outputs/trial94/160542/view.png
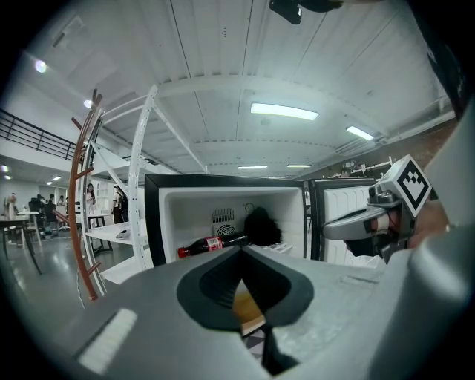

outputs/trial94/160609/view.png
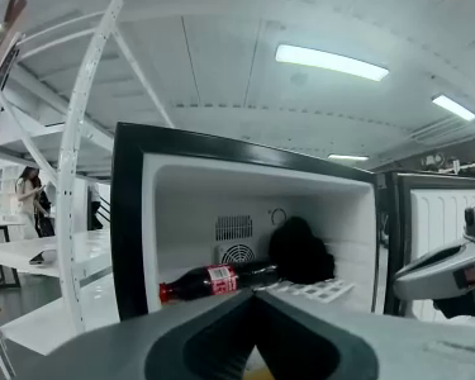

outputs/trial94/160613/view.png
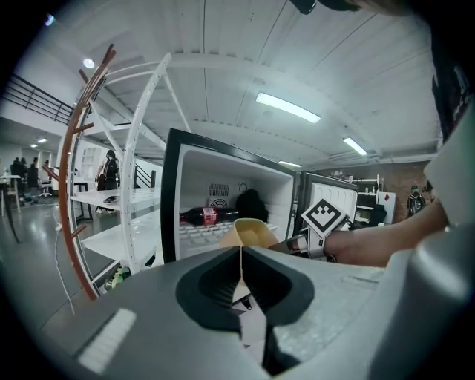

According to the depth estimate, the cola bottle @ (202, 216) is 0.3 meters from the camera.
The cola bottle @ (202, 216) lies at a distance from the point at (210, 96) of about 2.5 meters.
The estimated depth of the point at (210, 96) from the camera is 1.8 meters.
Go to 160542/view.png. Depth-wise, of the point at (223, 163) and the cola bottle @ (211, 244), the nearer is the cola bottle @ (211, 244).
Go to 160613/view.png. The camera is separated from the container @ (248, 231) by 0.3 meters.
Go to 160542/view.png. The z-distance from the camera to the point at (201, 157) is 4.0 meters.
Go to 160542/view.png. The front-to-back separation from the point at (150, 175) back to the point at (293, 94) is 1.3 meters.
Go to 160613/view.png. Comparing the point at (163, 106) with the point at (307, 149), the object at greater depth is the point at (307, 149).
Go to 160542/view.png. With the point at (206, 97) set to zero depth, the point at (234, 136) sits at 1.4 meters.
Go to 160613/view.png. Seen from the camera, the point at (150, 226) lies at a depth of 1.0 meters.
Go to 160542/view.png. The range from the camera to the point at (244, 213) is 0.5 meters.
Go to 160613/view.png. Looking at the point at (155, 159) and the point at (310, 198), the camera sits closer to the point at (310, 198).
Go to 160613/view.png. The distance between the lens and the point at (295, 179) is 0.4 meters.
